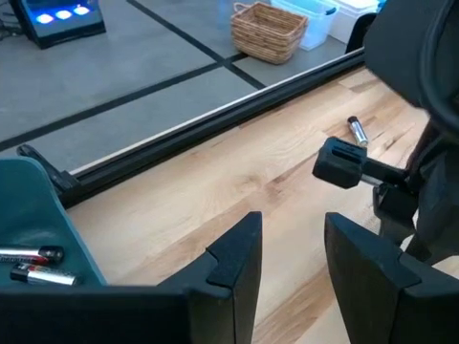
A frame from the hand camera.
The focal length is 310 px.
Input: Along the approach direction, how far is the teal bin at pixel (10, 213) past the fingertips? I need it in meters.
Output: approx. 0.124m
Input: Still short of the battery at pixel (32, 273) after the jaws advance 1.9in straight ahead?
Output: yep
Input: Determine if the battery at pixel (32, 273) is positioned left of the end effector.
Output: yep
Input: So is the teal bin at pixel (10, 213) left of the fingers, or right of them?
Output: left
